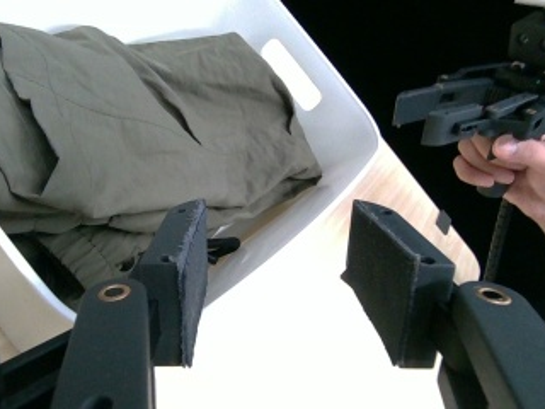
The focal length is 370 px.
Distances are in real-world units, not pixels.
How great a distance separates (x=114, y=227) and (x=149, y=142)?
0.05 m

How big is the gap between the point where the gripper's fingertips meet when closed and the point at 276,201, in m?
0.17

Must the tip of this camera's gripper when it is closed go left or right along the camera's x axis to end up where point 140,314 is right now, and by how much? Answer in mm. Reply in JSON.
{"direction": "left", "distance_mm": 23}

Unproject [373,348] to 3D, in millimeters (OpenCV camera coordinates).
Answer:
(85, 122, 318)

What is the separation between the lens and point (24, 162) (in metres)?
0.11

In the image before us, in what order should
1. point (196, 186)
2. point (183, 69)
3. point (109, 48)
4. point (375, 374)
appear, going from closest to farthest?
point (196, 186) → point (109, 48) → point (183, 69) → point (375, 374)

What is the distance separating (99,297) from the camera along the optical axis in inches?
2.37

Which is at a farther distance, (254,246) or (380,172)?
(380,172)

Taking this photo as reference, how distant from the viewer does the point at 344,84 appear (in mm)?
305

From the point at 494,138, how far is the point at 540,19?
3.52 inches

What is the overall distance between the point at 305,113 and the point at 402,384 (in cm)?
24.6

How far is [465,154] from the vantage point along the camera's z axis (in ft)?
1.14

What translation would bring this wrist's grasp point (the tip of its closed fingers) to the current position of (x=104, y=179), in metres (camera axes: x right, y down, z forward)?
(-0.068, -0.016, 0.027)

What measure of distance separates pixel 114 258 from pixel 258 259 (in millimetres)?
72

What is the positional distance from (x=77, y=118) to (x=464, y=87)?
0.961 ft

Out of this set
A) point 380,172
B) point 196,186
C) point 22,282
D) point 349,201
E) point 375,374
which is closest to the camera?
point 22,282

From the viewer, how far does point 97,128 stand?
15.8 centimetres

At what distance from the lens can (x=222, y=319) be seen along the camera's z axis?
240mm

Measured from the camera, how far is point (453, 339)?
0.07m

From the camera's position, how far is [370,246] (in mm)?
90

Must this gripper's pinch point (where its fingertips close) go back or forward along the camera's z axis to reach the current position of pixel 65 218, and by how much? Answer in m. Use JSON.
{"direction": "forward", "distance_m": 0.031}

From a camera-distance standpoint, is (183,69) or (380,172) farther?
(380,172)

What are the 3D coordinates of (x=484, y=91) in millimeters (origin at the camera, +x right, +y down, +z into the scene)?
(174, -93, 315)

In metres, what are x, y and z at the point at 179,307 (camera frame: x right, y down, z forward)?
(-0.018, 0.020, 0.071)

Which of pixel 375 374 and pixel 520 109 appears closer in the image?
pixel 520 109

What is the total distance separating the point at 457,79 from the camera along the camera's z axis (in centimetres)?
31.9

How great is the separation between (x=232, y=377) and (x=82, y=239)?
12.5 centimetres
